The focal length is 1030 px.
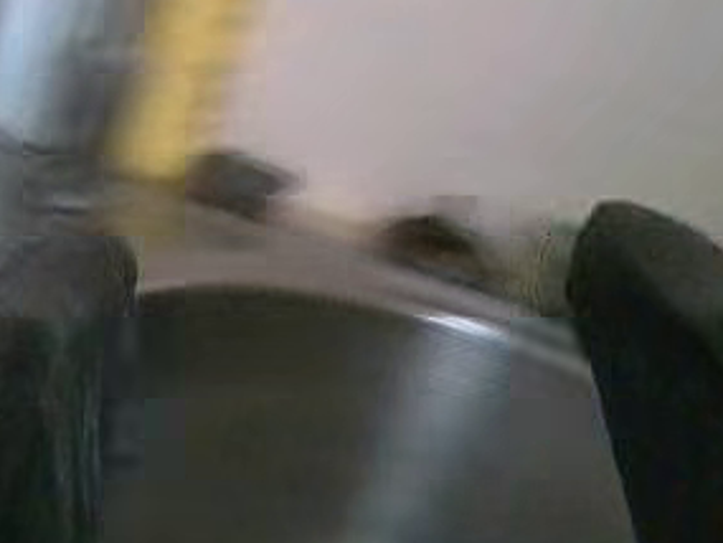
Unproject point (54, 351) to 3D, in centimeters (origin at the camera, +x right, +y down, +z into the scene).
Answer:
(-2.1, 0.6, 7.1)

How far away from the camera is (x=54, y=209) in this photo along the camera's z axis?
0.450m

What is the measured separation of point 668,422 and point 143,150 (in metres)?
0.460

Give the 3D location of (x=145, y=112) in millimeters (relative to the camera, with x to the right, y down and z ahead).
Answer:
(-109, -80, 506)

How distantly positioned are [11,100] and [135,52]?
0.222 ft

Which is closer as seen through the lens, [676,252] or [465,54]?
[676,252]

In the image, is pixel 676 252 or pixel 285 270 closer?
pixel 676 252

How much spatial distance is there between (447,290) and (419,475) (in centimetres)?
9.3

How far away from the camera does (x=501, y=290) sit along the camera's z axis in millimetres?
545

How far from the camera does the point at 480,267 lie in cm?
54.4

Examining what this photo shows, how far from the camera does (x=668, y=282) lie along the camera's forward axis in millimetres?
83

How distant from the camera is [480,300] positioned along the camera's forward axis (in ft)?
1.730

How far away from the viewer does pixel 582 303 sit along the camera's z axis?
0.099 m

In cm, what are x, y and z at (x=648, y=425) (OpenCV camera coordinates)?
(2.3, 1.2, 8.6)

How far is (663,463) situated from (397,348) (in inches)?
16.44

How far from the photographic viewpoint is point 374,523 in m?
0.499

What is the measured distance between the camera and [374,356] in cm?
49.6

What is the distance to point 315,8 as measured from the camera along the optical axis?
54.4 cm

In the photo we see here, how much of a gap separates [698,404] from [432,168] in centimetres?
51.2

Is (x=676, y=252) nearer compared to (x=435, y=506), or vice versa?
(x=676, y=252)

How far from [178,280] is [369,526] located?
15.5cm
